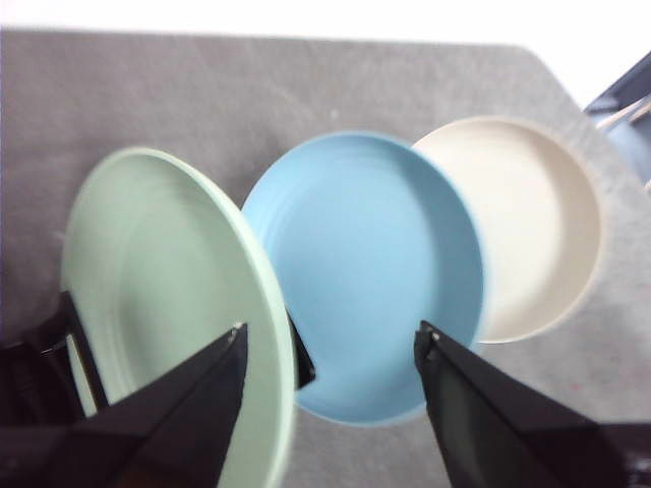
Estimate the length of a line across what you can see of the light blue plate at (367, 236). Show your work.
Actual span ≈ 19.0 cm
Edge pixels: (334, 134), (414, 412)
Apparent span = √((414 - 334)² + (412 - 134)²) = 289 px
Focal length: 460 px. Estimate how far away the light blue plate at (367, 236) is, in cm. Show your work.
Distance from the camera = focal length × actual span / apparent span = 460 × 19.0 / 289 = 30.2 cm
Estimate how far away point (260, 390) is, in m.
0.195
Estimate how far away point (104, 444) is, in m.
0.063
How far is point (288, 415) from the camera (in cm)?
18.5
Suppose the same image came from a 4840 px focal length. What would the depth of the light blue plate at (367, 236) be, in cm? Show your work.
Distance from the camera = focal length × actual span / apparent span = 4840 × 19.0 / 289 = 318.2 cm
